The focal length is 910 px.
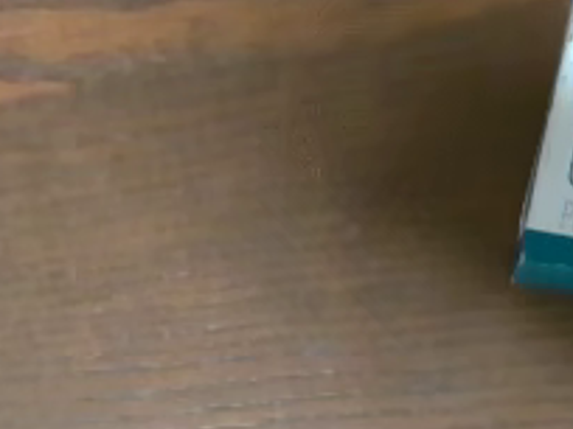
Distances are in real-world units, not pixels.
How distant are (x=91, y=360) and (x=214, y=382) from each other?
0.109 feet

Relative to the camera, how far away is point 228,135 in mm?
238

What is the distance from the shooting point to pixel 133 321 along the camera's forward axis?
0.760ft

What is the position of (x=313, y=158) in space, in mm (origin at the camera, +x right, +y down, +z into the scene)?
(6, -14, 234)

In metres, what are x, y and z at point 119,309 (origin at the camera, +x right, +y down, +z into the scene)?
(-0.043, 0.025, 0.233)

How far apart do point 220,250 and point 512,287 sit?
0.07 m

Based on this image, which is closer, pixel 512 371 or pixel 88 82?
pixel 512 371

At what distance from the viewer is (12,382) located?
23.3 centimetres

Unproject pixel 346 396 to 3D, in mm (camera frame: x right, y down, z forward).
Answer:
(15, 45, 220)

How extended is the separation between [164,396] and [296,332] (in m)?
0.04

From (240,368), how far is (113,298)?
3.8cm

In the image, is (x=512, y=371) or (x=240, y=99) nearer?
(x=512, y=371)

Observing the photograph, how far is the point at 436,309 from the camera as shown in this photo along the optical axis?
0.22 meters

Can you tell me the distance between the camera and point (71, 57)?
0.25 metres

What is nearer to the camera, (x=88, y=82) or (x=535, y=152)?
(x=535, y=152)

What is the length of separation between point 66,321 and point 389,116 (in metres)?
0.10

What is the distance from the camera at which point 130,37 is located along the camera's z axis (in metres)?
0.25

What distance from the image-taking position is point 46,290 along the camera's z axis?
9.33 inches

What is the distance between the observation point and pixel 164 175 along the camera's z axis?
239 millimetres

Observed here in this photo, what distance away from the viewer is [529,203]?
204mm

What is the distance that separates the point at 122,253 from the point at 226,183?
3.3 cm
